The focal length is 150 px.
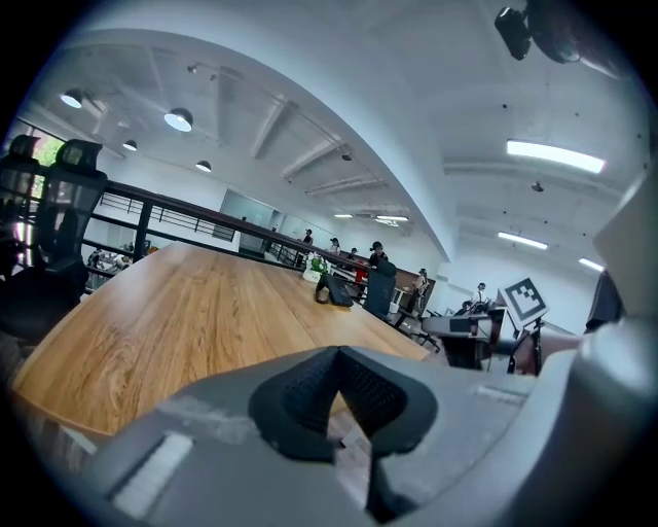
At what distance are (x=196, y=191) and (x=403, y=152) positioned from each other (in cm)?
619.9

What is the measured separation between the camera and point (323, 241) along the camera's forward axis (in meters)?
5.966

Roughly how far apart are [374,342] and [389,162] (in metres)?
1.883

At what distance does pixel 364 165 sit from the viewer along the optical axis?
3.168m

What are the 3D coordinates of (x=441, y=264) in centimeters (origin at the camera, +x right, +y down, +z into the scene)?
(359.4, -10.4, 441.9)

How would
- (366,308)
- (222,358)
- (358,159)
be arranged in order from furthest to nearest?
(358,159) → (366,308) → (222,358)

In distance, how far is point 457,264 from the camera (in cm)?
409.7

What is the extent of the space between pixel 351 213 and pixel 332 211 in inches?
31.10

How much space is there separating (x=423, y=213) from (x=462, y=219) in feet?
8.990

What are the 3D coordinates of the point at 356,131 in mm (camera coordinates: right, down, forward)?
(243, -1283, 1183)

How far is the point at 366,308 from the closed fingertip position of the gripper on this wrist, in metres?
1.596

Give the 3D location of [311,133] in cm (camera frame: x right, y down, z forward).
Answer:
(-46.4, -320.3, 303.1)

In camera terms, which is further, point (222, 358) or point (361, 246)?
point (361, 246)

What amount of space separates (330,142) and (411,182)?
6.976 ft

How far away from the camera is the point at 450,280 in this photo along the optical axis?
162.96 inches

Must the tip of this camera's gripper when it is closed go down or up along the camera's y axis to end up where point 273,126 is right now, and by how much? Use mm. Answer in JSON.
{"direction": "up", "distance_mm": 3591}

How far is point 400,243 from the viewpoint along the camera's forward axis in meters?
5.350

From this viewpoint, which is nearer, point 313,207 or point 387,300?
point 387,300

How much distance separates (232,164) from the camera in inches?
170.26

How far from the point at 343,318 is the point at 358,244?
17.355 feet

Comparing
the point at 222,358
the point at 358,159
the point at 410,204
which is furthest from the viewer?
the point at 358,159

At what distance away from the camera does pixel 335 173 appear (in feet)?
14.320

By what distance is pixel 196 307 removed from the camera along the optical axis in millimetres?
310

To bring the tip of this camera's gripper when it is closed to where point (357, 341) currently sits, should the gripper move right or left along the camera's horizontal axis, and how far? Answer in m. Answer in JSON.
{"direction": "right", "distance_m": 0.077}

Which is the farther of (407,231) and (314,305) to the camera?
(407,231)

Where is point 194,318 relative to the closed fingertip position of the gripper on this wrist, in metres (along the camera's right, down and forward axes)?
(-0.311, 0.061, 0.164)

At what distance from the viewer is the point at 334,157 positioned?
3631 mm
